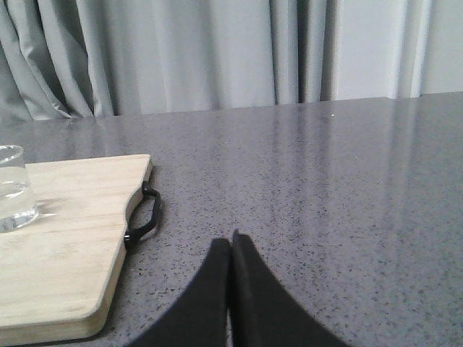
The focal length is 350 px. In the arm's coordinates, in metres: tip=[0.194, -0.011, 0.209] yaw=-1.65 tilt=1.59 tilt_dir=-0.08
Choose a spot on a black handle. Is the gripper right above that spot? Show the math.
Black handle: pixel (145, 215)
Where the gripper would land: below the picture
Offset right in the picture: about -0.093 m
Offset up in the picture: about 0.205 m
Picture right, in the arm's axes = (cos(yaw), sin(yaw)) = (cos(-1.65), sin(-1.65)) = (-0.079, -0.997)
Picture up, in the arm's axes = (-sin(yaw), cos(yaw)) = (0.997, -0.079)
Move = offset right * picture right + offset up * picture up = -0.093 * (-0.079, -0.997) + 0.205 * (0.997, -0.079) = (0.212, 0.077) m
Goal = tip + move = (0.194, -0.011) + (0.212, 0.077) = (0.406, 0.066) m
Distance to move = sqrt(0.212^2 + 0.077^2) = 0.226 m
Lined up (within 0.02 m)? 0.226 >= 0.02, so no
